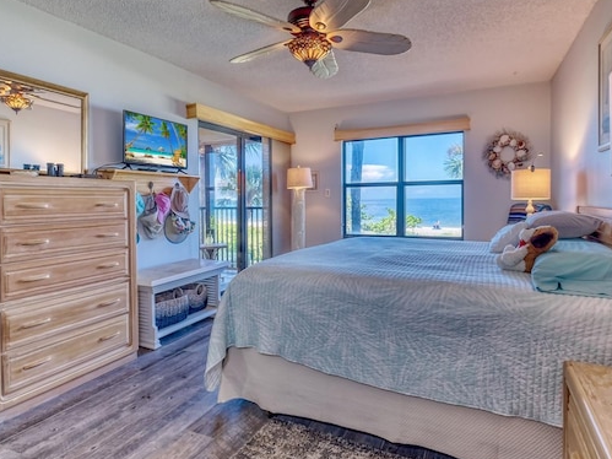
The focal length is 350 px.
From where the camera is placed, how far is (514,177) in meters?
3.16

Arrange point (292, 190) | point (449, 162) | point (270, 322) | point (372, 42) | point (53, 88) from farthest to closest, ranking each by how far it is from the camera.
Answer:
1. point (292, 190)
2. point (449, 162)
3. point (53, 88)
4. point (372, 42)
5. point (270, 322)

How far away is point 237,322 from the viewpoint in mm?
1922

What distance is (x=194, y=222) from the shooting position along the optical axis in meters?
3.78

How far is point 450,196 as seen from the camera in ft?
14.4

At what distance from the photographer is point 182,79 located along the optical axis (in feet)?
12.0

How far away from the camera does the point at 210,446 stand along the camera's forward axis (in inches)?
67.1

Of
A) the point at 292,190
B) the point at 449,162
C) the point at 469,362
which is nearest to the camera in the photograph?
the point at 469,362

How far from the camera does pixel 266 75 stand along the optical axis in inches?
146

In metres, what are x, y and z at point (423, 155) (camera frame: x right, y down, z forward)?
(1.61, -1.01, 4.55)

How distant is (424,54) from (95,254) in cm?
311

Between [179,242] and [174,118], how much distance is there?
1.24 m

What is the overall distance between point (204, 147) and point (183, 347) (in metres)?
2.79

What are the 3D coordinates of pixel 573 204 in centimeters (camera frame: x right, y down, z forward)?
(233, -22, 279)

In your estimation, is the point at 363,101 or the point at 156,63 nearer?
the point at 156,63

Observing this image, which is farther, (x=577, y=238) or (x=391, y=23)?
(x=391, y=23)

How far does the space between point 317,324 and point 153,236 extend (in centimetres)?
228

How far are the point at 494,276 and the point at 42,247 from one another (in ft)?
8.17

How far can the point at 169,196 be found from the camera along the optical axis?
347cm

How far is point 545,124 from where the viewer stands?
3.71 m

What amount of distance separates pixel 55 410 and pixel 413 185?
416 cm

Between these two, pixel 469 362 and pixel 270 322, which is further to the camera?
pixel 270 322

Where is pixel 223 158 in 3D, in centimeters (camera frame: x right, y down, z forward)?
(-108, -95, 476)
